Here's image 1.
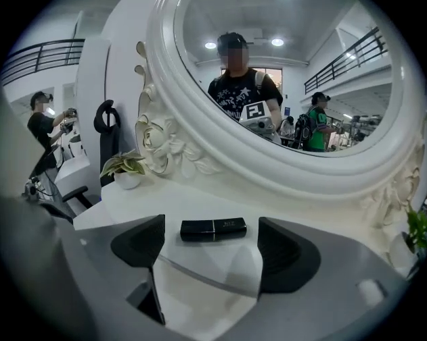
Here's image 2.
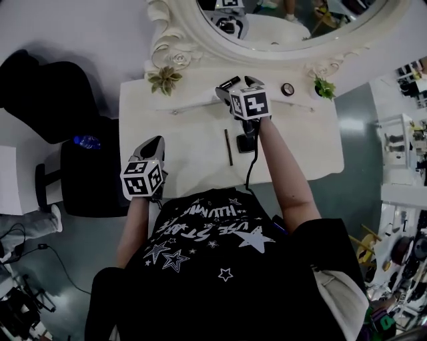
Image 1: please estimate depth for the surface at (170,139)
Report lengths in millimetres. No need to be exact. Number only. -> 172
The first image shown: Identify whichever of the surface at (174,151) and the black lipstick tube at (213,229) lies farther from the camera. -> surface at (174,151)
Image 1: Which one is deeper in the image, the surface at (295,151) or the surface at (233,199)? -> surface at (233,199)
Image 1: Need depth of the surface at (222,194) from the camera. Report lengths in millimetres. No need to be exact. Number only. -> 171
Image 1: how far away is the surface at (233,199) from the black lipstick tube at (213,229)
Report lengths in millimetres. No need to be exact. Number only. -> 71
